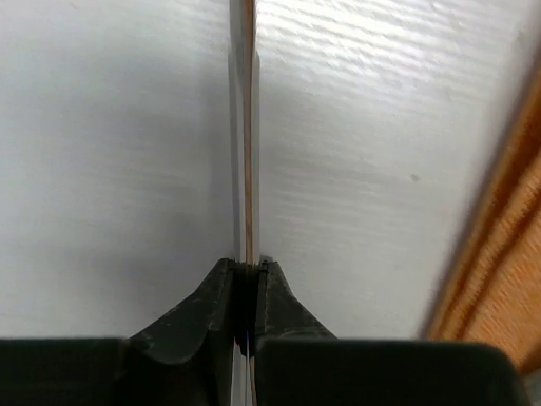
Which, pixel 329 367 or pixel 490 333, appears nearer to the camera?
pixel 329 367

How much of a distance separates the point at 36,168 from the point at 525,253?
6.25 inches

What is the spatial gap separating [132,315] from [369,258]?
8.9 cm

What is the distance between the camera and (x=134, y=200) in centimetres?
13.7

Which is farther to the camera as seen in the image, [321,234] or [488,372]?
[321,234]

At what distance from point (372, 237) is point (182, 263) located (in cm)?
6.7

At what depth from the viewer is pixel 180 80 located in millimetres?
127

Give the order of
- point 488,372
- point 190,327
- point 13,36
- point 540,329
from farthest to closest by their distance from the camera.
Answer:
1. point 540,329
2. point 13,36
3. point 190,327
4. point 488,372

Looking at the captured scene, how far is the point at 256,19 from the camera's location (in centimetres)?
12.3

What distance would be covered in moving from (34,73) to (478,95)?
137 mm

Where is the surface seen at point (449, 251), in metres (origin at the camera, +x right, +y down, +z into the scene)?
(0.064, 0.017, 0.147)

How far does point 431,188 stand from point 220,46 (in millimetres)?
82

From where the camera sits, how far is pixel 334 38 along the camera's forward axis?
0.126m

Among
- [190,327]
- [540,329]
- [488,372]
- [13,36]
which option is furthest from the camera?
[540,329]

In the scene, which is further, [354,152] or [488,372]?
[354,152]

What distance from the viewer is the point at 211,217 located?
0.460 feet

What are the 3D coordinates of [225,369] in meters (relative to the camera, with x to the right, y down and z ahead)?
(-0.012, 0.045, 0.109)

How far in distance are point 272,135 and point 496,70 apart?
7.2 cm

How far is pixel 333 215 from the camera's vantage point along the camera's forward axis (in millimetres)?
142

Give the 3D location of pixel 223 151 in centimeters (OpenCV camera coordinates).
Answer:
(-1.5, -1.6, 13.4)

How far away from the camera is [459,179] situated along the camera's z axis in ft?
0.460

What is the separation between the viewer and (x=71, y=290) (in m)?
0.145

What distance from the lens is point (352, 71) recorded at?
128 millimetres
